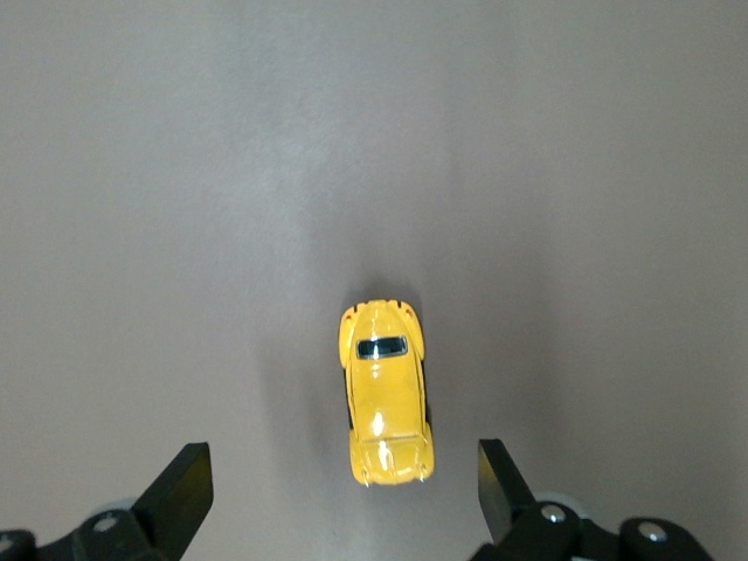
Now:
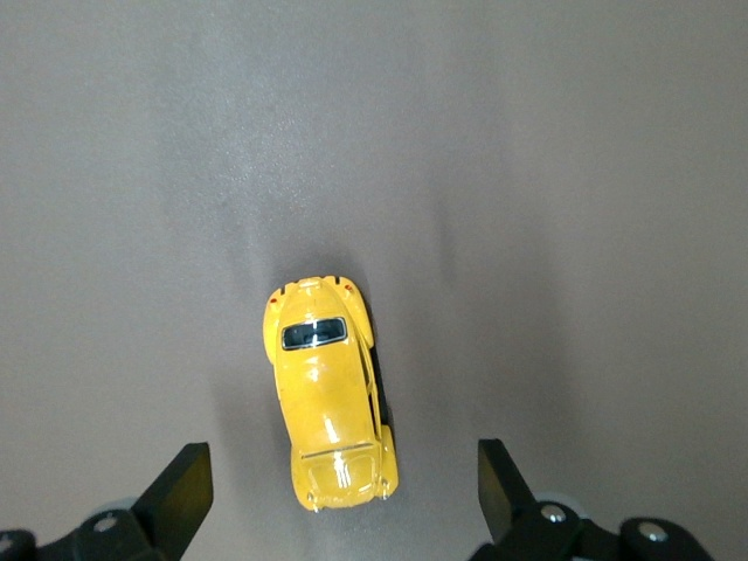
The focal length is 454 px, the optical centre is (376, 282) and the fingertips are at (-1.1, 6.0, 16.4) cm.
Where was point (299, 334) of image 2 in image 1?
[369, 347]
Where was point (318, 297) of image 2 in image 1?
[384, 318]
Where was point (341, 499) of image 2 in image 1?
[387, 478]
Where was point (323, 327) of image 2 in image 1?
[387, 343]
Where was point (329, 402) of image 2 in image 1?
[388, 402]
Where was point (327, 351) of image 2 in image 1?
[390, 362]
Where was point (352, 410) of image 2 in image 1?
[405, 410]
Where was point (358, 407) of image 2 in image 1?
[410, 407]
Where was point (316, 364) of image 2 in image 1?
[380, 371]
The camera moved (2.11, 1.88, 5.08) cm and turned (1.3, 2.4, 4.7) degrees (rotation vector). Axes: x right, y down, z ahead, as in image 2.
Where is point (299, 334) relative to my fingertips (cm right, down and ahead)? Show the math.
In image 1: (369, 347)
Lens distortion: small
Corrected for the turn = (369, 347) rotated by (-1.3, -2.4, -4.7) degrees = (356, 359)
Disparity in x = 356 − 299 = 57 px
Pixels from centre = 356 − 376 = -20 px
Depth = (focal length × move right − pixels from centre × move ahead) / disparity = (454 × 2.11 − (-20) × 5.08) / 57 = (957.94 − (-101.6)) / 57 = 1059.54 / 57 = 18.6 cm
Right of the camera = (x − centre x) × depth / focal length = (299 − 376) × 18.6 / 454 = -3.2 cm
Down from the camera = (y − centre y) × depth / focal length = (334 − 282) × 18.6 / 454 = 2.1 cm
From the fingertips = (right, down, depth) − fingertips = (-3.2, 2.1, 18.6) − (-1.1, 6.0, 16.4) = (-2.1, -3.9, 2.2) cm
Between the fingers? no
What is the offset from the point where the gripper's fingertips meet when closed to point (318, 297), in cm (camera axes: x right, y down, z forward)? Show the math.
In image 1: (384, 318)
Lens distortion: small
Corrected for the turn = (384, 318) rotated by (-1.3, -2.4, -4.7) degrees = (368, 328)
Disparity in x = 368 − 318 = 50 px
Pixels from centre = 368 − 376 = -8 px
Depth = (focal length × move right − pixels from centre × move ahead) / disparity = (454 × 2.11 − (-8) × 5.08) / 50 = (957.94 − (-40.64)) / 50 = 998.58 / 50 = 20.0 cm
Right of the camera = (x − centre x) × depth / focal length = (318 − 376) × 20.0 / 454 = -2.6 cm
Down from the camera = (y − centre y) × depth / focal length = (297 − 282) × 20.0 / 454 = 0.7 cm
From the fingertips = (right, down, depth) − fingertips = (-2.6, 0.7, 20.0) − (-1.1, 6.0, 16.4) = (-1.5, -5.3, 3.6) cm
Between the fingers? no
